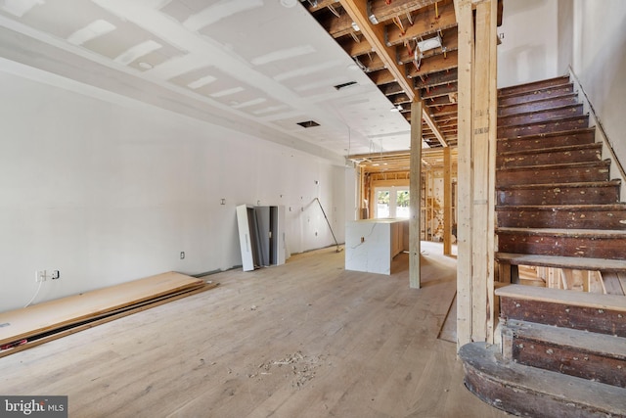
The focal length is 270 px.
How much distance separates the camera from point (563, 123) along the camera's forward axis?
3004 millimetres

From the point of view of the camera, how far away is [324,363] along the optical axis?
2.06m

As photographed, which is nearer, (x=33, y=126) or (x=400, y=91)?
(x=33, y=126)

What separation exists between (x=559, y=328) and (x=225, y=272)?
185 inches

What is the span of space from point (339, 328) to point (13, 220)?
3.67 meters

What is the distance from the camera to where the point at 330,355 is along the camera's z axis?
7.12 ft

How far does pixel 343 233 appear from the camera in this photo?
9.15m

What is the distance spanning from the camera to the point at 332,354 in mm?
2186

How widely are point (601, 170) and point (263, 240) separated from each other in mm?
4943

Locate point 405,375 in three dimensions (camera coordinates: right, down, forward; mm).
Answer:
(658, 1184, 1905)

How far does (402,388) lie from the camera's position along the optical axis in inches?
69.4

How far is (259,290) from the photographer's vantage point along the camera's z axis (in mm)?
3961

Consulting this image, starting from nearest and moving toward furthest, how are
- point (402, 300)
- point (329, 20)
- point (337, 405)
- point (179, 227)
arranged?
1. point (337, 405)
2. point (329, 20)
3. point (402, 300)
4. point (179, 227)

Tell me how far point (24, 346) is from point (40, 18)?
2977mm

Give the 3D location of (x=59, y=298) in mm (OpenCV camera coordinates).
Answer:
(-3021, 1059, 3184)

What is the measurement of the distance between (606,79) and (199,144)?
5314 mm

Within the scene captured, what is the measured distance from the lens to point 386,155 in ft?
25.0

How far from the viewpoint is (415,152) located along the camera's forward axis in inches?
162

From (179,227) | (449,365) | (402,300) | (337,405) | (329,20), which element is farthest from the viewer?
(179,227)

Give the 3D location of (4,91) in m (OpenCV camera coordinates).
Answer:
(-3.26, -1.24, 2.82)

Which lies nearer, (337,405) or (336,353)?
(337,405)

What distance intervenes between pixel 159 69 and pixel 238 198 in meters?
2.64

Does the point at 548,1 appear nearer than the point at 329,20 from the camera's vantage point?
No
